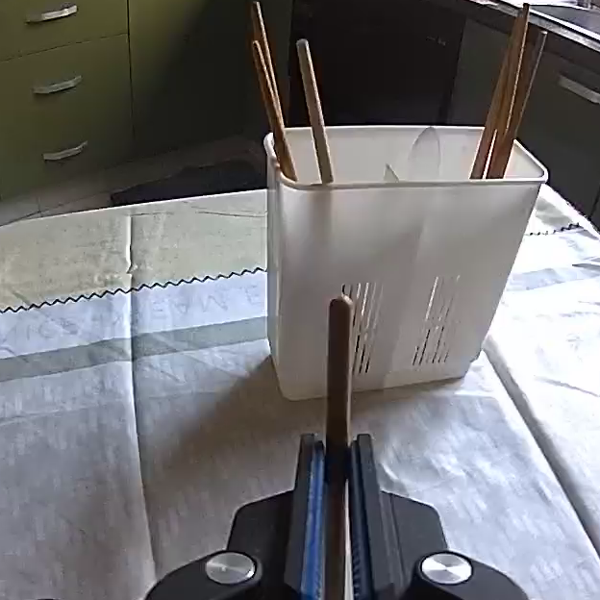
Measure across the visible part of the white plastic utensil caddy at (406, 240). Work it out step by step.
True size ≈ 16.3 cm
Opposite edges: (405, 126), (409, 384)
Apparent size = √((409 − 405)² + (384 − 126)²) = 258 px
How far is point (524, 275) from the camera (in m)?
0.495
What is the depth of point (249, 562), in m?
0.080
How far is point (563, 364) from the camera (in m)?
0.417
